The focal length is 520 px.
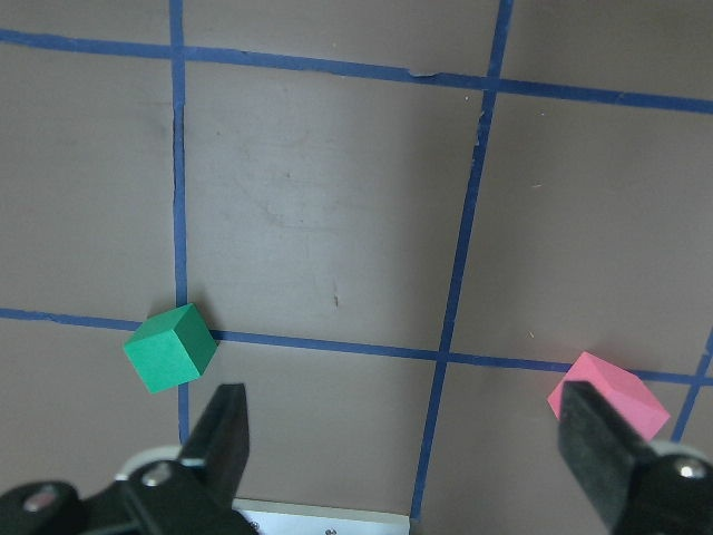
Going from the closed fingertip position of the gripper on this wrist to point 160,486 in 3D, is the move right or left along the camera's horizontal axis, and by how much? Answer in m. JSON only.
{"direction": "left", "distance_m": 0.049}

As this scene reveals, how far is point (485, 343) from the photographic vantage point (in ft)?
1.565

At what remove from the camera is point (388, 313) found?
18.44 inches

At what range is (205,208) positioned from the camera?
43.8 centimetres

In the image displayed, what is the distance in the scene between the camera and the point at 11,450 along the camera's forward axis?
0.530m

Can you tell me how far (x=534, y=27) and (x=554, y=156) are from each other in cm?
9.8

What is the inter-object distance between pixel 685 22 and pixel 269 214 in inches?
13.73

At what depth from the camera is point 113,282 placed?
46.3 centimetres

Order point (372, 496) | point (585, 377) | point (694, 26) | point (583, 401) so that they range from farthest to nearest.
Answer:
point (372, 496), point (585, 377), point (694, 26), point (583, 401)

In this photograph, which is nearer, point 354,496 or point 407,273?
point 407,273

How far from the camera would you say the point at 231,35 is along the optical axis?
1.281 feet

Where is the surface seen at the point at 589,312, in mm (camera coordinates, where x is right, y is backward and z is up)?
(199, -464, -42)

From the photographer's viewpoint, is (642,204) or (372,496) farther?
(372,496)

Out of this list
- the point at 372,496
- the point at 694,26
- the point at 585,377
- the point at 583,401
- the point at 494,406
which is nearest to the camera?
the point at 583,401

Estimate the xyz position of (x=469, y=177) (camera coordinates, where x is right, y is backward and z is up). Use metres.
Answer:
(0.084, -0.424, 0.072)

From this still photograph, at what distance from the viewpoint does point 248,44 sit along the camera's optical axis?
39.2cm

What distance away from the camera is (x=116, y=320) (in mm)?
476

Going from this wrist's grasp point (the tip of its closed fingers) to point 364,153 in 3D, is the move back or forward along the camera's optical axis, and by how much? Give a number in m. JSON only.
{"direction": "forward", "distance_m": 0.260}

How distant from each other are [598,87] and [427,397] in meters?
0.305

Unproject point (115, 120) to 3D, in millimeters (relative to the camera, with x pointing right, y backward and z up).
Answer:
(-199, -414, 115)

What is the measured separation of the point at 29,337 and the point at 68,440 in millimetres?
118

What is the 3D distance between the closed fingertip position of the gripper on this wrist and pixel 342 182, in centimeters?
29.1

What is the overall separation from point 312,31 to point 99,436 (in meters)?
0.435

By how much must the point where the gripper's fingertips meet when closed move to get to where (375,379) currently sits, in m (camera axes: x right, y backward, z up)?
(-0.002, -0.333, -0.069)

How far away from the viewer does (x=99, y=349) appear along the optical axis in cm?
48.7

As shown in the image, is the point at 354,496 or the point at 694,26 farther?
the point at 354,496

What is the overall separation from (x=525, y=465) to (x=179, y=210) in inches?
16.19
